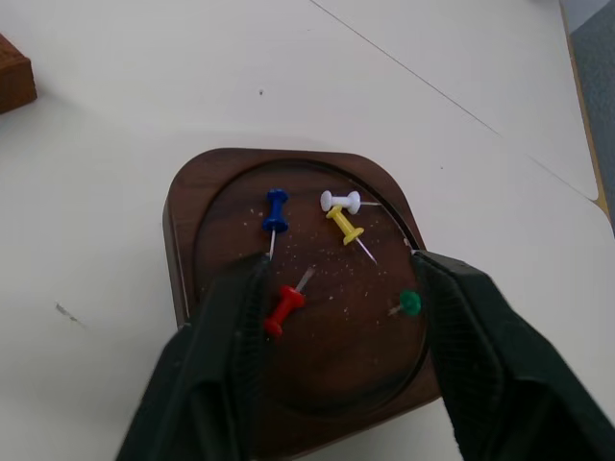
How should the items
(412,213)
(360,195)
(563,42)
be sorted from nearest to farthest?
(360,195)
(412,213)
(563,42)

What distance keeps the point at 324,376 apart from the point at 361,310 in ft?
0.093

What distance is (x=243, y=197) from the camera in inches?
5.07

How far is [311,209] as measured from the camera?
142mm

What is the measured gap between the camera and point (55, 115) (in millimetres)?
119

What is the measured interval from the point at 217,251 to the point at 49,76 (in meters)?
0.081

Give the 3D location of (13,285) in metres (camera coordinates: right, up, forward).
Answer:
(-0.074, -0.014, 0.096)

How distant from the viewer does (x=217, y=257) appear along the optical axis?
0.115 metres

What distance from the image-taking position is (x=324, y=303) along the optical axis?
12.7 centimetres

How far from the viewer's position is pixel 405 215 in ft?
0.536

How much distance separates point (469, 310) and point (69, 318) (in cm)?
9.6

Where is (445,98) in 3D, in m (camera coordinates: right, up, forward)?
(0.094, 0.087, 0.248)

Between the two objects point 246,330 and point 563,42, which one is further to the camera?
point 563,42

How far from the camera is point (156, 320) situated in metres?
0.107

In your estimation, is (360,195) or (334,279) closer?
(334,279)

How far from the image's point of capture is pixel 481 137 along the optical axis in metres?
0.248

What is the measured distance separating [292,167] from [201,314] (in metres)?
0.085

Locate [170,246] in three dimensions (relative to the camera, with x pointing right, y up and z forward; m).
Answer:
(-0.040, -0.005, 0.114)

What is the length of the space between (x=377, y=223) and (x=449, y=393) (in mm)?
86

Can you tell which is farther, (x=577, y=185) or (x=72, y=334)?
(x=577, y=185)

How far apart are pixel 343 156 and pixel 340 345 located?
0.258 ft

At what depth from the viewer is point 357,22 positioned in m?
0.235

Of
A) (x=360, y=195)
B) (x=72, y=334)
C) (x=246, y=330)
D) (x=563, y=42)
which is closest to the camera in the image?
(x=246, y=330)
